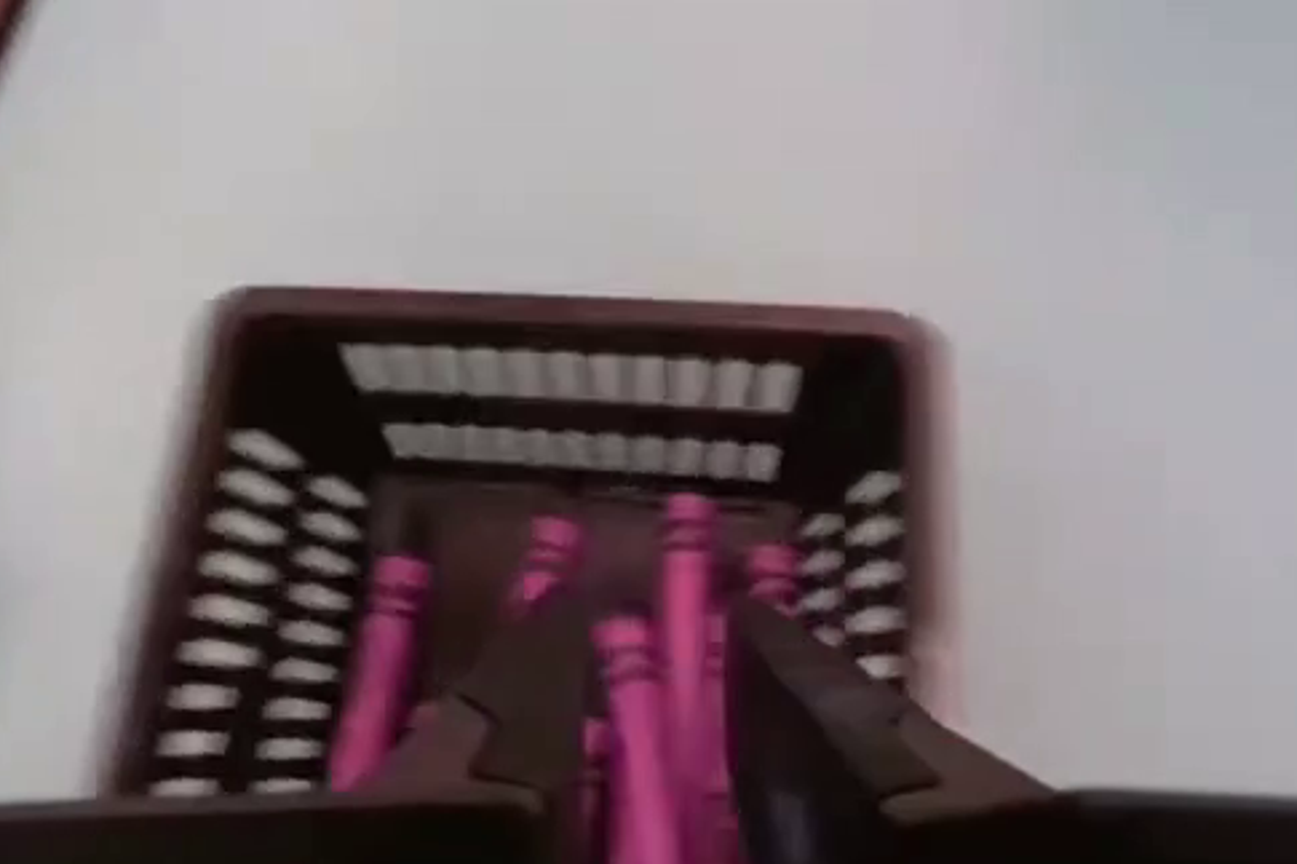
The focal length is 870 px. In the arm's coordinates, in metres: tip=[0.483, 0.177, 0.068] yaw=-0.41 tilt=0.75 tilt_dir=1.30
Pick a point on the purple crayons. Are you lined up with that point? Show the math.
Purple crayons: pixel (635, 723)
Going straight down, the gripper lands at: (674, 695)
Gap right in the image ≈ -0.007 m
Gap up in the image ≈ -0.005 m
Image right, in the arm's axes = (cos(yaw), sin(yaw)) = (cos(-0.41), sin(-0.41)) = (0.917, -0.399)
Image up, in the arm's axes = (-sin(yaw), cos(yaw)) = (0.399, 0.917)
Move = gap right × image right + gap up × image up = -0.007 × (0.917, -0.399) + (-0.005) × (0.399, 0.917) = (-0.008, -0.002) m
New position = tip + move = (0.483, 0.177) + (-0.008, -0.002) = (0.475, 0.175) m
Length of the move = √((-0.008)² + (-0.002)²) = 0.008 m
Lined up (within 0.02 m)? 0.008 < 0.02, so yes
